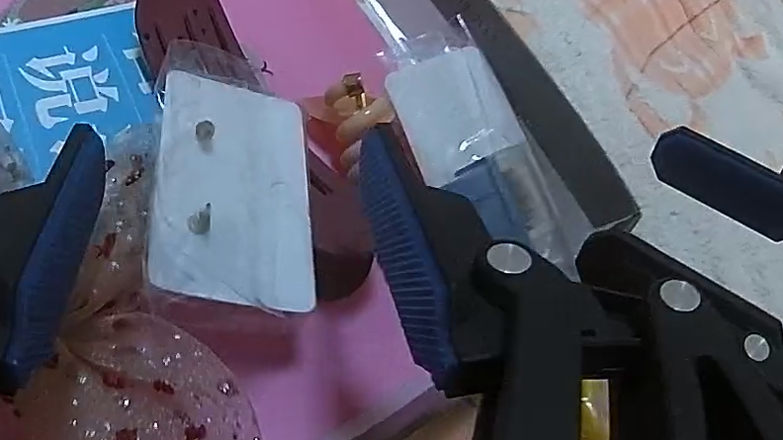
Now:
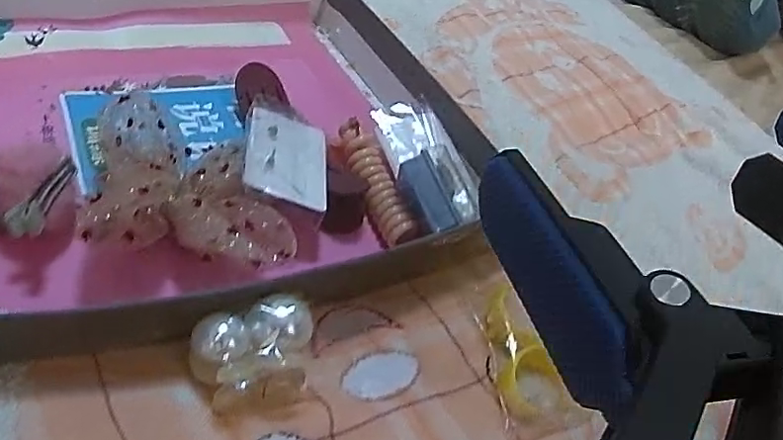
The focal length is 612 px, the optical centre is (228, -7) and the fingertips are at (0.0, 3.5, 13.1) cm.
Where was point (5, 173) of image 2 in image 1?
out of view
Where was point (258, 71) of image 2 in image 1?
out of view
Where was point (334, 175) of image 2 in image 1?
[323, 202]
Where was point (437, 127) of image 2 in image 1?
[492, 87]
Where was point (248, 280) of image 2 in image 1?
out of view
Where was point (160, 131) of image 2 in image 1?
out of view
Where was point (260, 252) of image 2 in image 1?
out of view
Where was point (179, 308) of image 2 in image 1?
out of view
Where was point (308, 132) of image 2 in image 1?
[271, 115]
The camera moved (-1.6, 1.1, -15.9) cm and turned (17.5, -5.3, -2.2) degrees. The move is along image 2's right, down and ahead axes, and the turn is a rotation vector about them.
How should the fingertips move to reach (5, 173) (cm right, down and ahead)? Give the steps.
Same point in image 1: out of view, so can't triangulate
Estimated depth ≈ 22.2 cm
Right of the camera ≈ -8.8 cm
Down from the camera ≈ 7.1 cm
Offset = (right, down, depth) − fingertips = (-8.8, 7.1, 22.2) − (0.0, 3.5, 13.1) = (-8.8, 3.6, 9.1) cm
Between the fingers? no
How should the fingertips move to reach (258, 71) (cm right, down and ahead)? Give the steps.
Same point in image 1: out of view, so can't triangulate
Estimated depth ≈ 34.2 cm
Right of the camera = (x − centre x) × depth ÷ focal length = (258 − 228) × 34.2 ÷ 612 = 1.7 cm
Down from the camera = (y − centre y) × depth ÷ focal length = (71 − (-7)) × 34.2 ÷ 612 = 4.4 cm
Offset = (right, down, depth) − fingertips = (1.7, 4.4, 34.2) − (0.0, 3.5, 13.1) = (1.7, 0.9, 21.1) cm
Between the fingers? no
